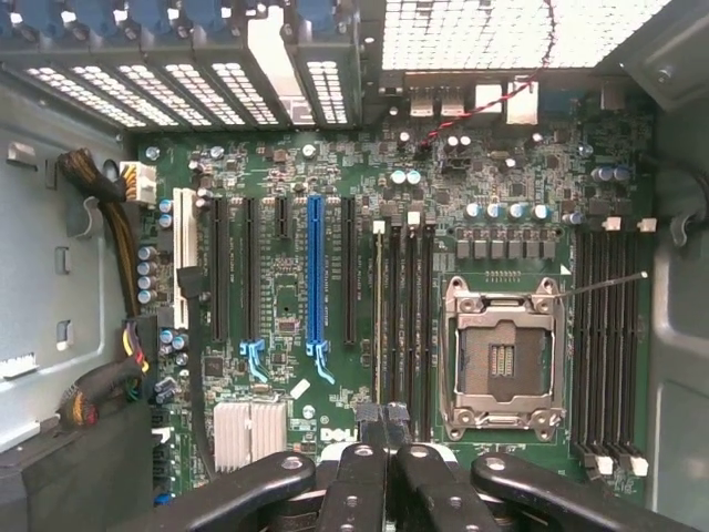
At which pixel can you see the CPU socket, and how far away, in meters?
[499,355], 0.272 meters

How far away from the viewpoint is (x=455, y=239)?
272mm

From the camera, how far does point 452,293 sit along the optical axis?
0.892 feet

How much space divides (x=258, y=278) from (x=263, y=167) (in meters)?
0.070

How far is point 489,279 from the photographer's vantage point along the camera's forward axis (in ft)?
0.892

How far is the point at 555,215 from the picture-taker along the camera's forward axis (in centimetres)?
26.9

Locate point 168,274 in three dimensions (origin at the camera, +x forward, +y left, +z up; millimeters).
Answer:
(281, 119, -2)

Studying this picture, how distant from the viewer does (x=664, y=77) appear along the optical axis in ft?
0.654

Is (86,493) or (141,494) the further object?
(141,494)

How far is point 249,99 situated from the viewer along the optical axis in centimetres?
22.2

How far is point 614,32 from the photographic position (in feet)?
0.638

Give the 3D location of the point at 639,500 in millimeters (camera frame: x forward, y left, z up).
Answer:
(274, -182, -145)

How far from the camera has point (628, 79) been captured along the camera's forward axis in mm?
239

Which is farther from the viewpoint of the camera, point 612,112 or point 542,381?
point 542,381

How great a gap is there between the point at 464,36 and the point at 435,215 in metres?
0.105

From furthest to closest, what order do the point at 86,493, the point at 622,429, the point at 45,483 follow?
1. the point at 622,429
2. the point at 86,493
3. the point at 45,483

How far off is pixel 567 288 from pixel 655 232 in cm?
6.5

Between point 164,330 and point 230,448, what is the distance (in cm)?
8.5
